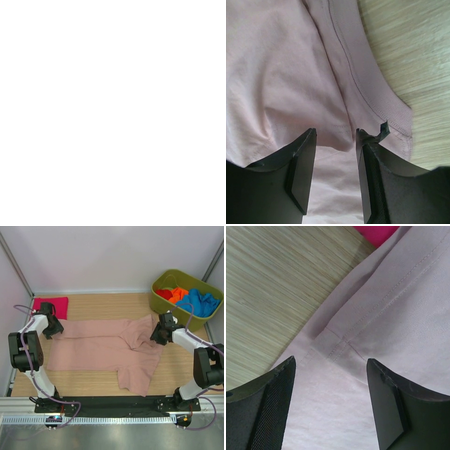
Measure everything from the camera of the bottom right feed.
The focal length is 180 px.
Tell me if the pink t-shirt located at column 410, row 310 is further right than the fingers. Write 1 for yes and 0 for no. 1
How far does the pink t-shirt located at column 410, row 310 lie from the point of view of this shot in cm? 15.5
